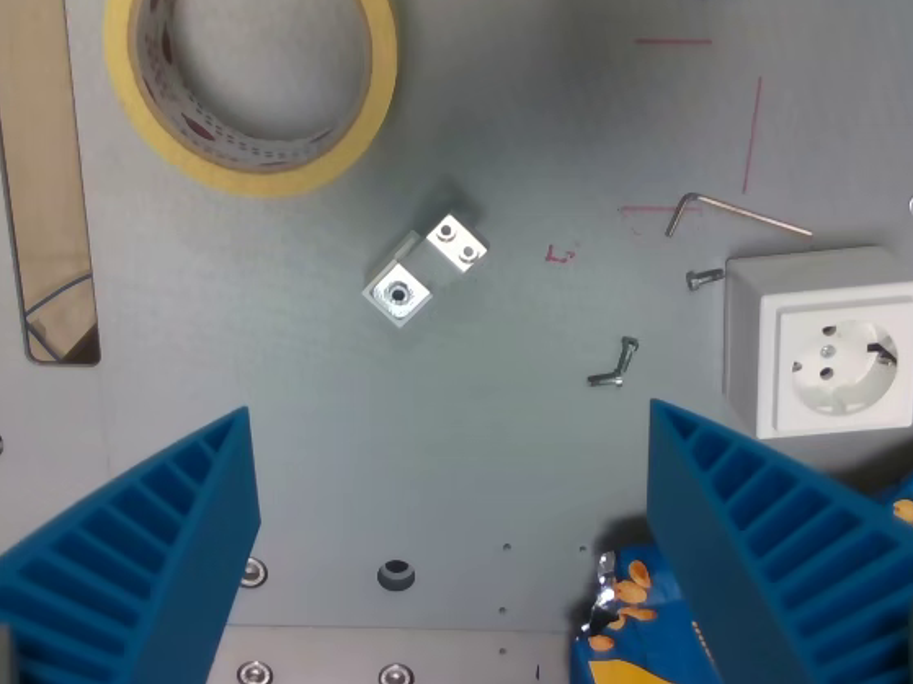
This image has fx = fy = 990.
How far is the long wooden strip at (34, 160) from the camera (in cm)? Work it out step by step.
Real size ≈ 3.1 cm
Endpoints: (2, 164), (78, 156)
Size in the image = √((78 − 2)² + (164 − 156)²) = 76 px
Depth = focal length × real size / size in the image = 990 × 3.1 / 76 = 40.4 cm
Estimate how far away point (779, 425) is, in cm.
39.3
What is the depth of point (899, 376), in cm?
38.8
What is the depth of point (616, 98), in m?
0.390
